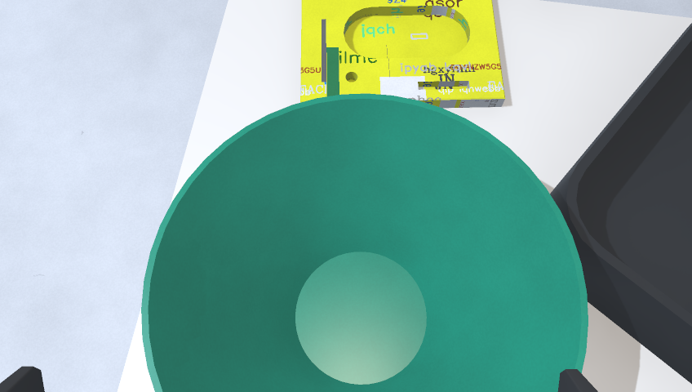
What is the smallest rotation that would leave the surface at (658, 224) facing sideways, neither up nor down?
90 degrees

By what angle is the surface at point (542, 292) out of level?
57 degrees

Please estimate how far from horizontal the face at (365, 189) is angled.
54 degrees

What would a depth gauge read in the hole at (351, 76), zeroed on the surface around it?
0.7 centimetres

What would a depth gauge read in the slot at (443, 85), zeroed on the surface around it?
0.5 centimetres

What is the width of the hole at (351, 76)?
0.6 centimetres

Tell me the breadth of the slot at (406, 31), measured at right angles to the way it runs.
3.1 centimetres

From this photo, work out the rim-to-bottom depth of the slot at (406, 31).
0.7 centimetres

